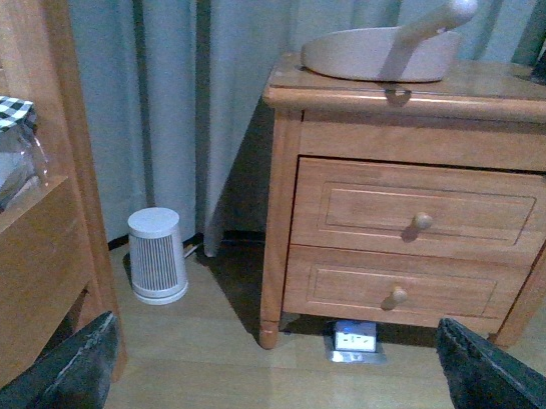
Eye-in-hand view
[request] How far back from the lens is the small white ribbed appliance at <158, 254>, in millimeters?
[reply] 862 mm
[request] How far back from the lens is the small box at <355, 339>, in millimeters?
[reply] 787 mm
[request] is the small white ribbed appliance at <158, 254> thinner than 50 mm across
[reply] nope
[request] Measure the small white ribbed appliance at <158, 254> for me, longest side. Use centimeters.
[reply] 22.2 cm
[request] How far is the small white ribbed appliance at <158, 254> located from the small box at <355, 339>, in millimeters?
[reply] 441 mm
